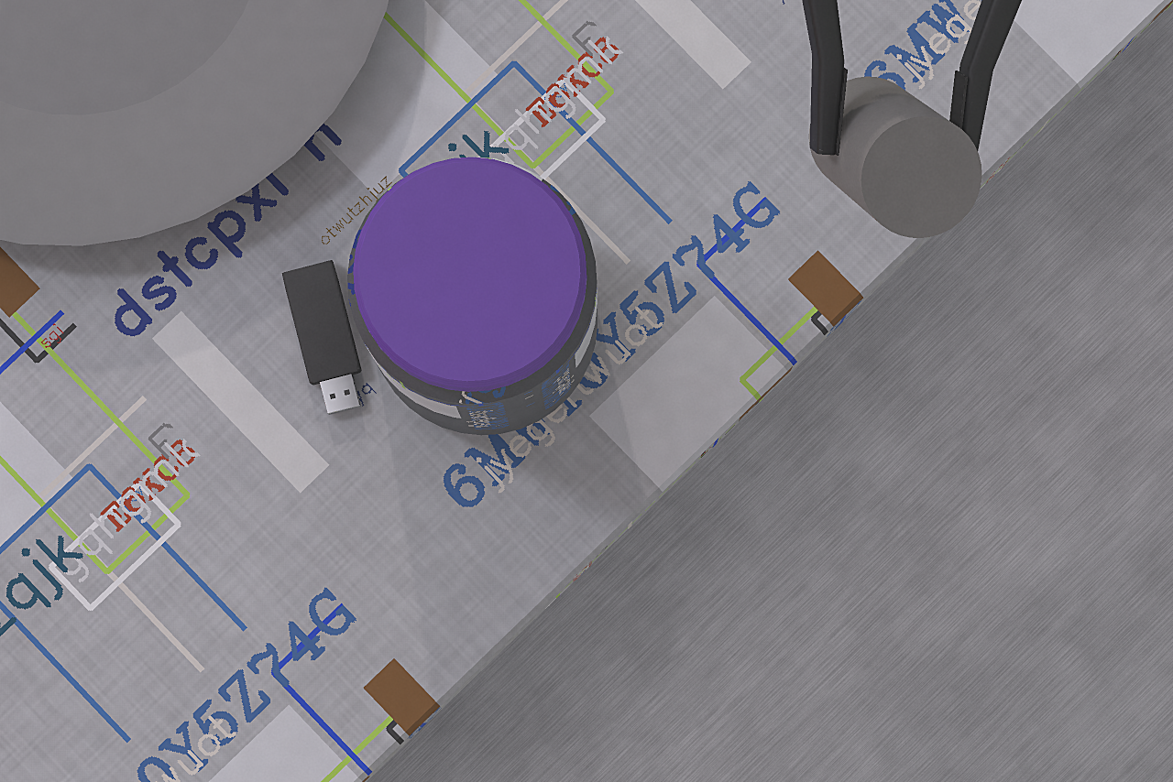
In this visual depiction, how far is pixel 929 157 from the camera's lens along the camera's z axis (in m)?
0.86

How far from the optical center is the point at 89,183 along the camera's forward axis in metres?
1.21

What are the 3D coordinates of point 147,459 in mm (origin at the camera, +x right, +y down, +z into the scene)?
(-157, 24, 1216)

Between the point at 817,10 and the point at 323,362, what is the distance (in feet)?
1.25

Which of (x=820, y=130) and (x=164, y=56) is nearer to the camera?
(x=820, y=130)

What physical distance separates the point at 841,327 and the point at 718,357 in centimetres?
95.8

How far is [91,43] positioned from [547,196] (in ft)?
0.74

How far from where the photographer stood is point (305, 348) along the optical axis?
1.21m

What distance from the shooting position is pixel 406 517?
3.981 feet

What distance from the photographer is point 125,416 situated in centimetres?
121.8

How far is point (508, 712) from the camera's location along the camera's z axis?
2.15 m

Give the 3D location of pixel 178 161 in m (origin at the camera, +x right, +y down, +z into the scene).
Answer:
(-0.146, -0.082, 1.213)

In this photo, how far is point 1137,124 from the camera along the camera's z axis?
2.18 m

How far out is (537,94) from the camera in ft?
4.03

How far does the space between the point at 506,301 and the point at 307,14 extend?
0.19 meters

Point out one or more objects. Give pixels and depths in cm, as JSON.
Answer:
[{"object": "cylinder", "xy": [903, 160], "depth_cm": 86.0}]

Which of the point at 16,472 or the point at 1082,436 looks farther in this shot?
the point at 1082,436

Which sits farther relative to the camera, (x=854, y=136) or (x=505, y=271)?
(x=505, y=271)
